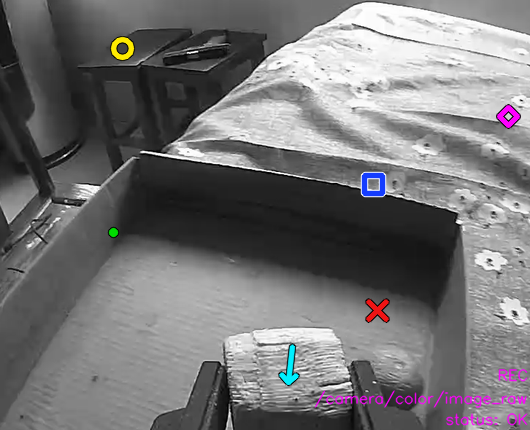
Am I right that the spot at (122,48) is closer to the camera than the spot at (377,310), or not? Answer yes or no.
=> No
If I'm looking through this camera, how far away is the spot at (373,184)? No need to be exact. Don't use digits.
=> Three hundred twenty-one millimetres
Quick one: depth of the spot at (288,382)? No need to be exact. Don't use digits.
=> One hundred three millimetres
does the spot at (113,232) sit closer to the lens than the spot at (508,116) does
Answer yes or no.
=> Yes
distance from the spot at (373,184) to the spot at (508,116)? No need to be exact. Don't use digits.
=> Two hundred three millimetres
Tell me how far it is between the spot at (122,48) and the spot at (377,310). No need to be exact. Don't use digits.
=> One thousand five hundred thirty-three millimetres
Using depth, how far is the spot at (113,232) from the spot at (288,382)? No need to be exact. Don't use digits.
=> One hundred ninety-four millimetres
